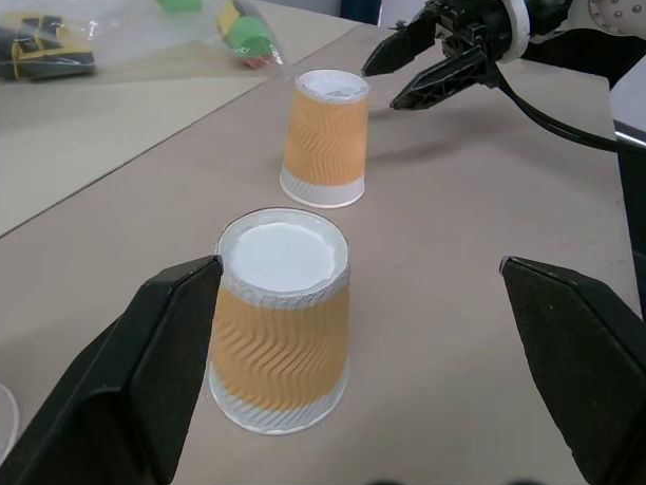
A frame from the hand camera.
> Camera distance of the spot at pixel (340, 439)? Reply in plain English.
Looking through the camera, the spot at pixel (340, 439) is about 186 mm away.
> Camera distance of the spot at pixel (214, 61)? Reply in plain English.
Looking through the camera, the spot at pixel (214, 61) is about 501 mm away.
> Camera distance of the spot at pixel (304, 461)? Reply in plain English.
Looking through the camera, the spot at pixel (304, 461) is about 178 mm away.
